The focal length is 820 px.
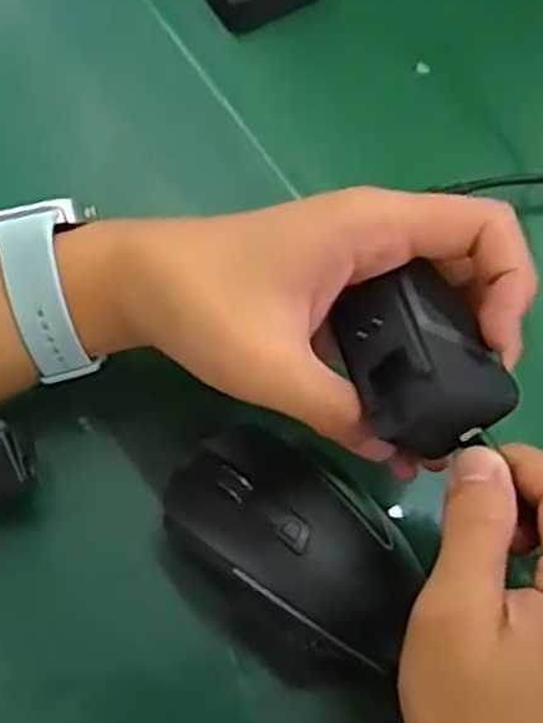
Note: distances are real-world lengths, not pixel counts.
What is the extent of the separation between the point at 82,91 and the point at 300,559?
11.03 inches

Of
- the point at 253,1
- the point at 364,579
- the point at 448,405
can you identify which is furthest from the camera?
the point at 253,1

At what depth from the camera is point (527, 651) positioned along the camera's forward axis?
0.826 ft

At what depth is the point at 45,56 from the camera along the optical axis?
0.445 m

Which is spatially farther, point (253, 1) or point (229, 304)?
point (253, 1)

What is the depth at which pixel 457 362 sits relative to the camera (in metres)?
0.284

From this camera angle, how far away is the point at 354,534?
318mm

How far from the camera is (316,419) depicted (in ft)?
0.961

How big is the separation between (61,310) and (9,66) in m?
0.193

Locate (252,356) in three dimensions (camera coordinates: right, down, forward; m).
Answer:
(-0.007, 0.000, 0.286)

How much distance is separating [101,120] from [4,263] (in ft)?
0.589

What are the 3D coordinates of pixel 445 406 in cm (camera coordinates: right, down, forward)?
(5.6, 1.7, 27.9)

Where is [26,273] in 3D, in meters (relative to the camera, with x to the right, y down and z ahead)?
(-0.090, -0.031, 0.303)

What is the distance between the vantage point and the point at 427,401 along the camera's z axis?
0.272m

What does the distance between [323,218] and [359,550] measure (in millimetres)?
123

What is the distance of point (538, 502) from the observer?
0.275m

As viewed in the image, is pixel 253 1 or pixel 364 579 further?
pixel 253 1

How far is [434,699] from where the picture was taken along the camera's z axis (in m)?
0.258

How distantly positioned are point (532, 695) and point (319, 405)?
11.6 centimetres

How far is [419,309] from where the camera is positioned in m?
0.292

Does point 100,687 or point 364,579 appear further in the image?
point 100,687

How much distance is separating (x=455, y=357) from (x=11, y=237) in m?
0.162

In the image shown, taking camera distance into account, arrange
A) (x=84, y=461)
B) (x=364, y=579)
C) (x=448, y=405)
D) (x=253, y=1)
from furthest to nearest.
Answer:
(x=253, y=1) > (x=84, y=461) > (x=364, y=579) > (x=448, y=405)
